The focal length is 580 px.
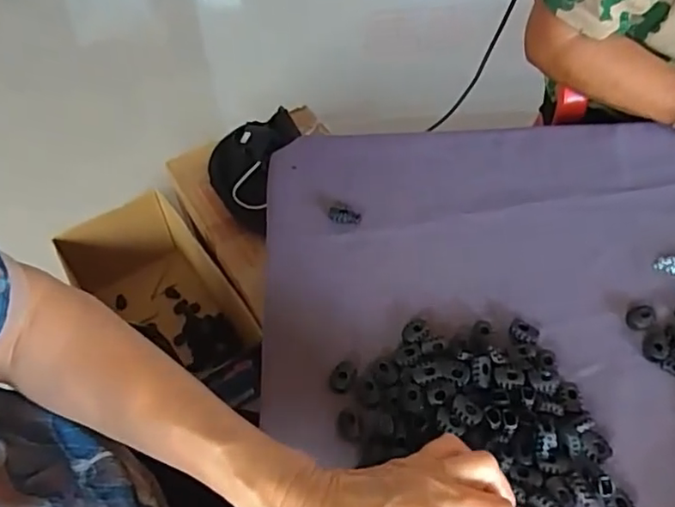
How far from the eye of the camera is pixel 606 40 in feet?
1.89

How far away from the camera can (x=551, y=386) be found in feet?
1.36

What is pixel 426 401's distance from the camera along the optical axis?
0.41 metres

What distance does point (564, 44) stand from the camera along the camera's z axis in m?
0.61

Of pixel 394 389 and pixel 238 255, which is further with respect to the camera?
pixel 238 255

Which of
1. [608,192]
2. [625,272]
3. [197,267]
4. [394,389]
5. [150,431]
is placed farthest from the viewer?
[197,267]

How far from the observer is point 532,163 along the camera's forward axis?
557mm

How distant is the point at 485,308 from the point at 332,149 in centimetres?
22.2

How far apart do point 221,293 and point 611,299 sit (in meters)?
0.75

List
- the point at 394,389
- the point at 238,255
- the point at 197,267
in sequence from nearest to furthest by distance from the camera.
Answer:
the point at 394,389 → the point at 238,255 → the point at 197,267

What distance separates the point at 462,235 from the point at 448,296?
6.9 cm

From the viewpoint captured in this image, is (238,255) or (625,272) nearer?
(625,272)

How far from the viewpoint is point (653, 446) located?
0.40 meters

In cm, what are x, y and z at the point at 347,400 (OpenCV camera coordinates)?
(0.7, 10.5, 42.2)

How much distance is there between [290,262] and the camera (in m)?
0.50

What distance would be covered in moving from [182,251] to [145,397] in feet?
2.63

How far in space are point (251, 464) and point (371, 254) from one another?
0.23m

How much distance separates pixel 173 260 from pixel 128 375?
823 mm

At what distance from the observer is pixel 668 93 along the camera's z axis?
563 millimetres

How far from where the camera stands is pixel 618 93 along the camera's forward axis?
0.59 meters

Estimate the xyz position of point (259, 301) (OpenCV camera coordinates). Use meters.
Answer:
(-0.116, 0.070, 0.871)

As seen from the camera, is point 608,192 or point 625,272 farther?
point 608,192

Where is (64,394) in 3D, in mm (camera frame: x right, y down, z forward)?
(-168, 86, 364)
